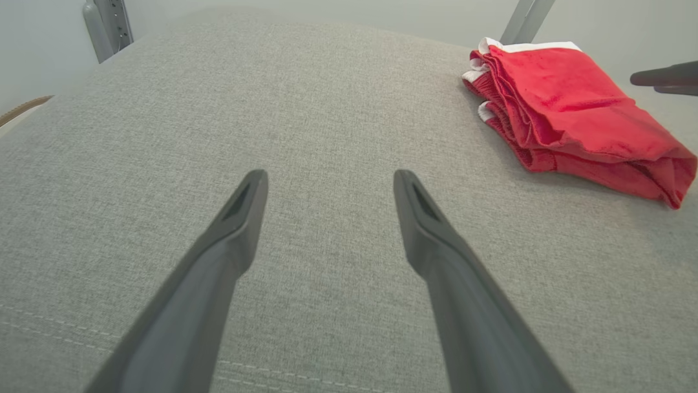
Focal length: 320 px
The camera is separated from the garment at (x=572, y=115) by 25.6 centimetres.
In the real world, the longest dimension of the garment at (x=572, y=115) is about 19.7 centimetres.
